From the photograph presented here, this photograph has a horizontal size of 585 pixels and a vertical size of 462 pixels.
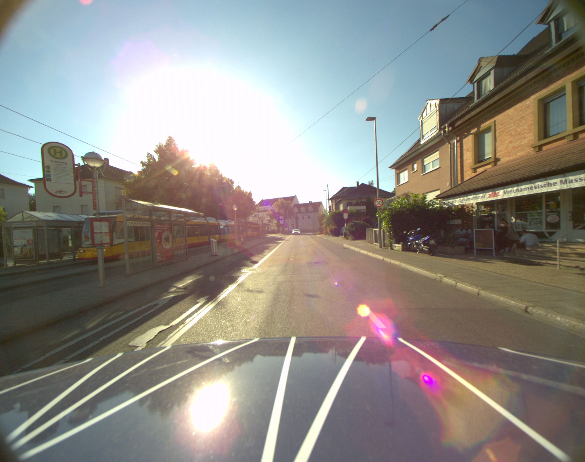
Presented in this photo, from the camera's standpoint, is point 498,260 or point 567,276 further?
point 498,260

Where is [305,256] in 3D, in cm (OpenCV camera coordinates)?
(80, 158, 1262)

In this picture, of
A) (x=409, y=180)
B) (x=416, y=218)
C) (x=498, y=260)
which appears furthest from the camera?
(x=409, y=180)

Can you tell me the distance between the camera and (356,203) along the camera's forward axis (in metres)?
41.9

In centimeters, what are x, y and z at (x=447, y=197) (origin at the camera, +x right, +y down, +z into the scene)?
(859, -185, 1145)

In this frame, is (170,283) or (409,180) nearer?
(170,283)

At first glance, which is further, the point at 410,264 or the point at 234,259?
the point at 234,259

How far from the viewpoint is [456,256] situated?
376 inches

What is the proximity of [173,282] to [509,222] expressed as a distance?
14.9 meters

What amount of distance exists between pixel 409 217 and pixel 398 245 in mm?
1844

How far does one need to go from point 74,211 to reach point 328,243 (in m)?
36.5

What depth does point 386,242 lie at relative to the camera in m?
13.1

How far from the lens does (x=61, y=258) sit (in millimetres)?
14884

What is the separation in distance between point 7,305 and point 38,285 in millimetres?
2357

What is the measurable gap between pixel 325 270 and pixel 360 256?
4859 millimetres

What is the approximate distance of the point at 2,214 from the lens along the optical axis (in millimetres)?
30227

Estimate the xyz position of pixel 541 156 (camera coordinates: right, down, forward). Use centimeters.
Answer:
(1017, -302, 843)

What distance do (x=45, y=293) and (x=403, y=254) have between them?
571 inches

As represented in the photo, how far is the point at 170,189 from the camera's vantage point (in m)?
24.3

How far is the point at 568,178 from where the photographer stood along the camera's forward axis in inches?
256

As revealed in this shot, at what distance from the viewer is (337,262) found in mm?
10099

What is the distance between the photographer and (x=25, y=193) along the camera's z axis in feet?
118

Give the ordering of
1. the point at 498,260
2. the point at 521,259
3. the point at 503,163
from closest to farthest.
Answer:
the point at 521,259
the point at 498,260
the point at 503,163
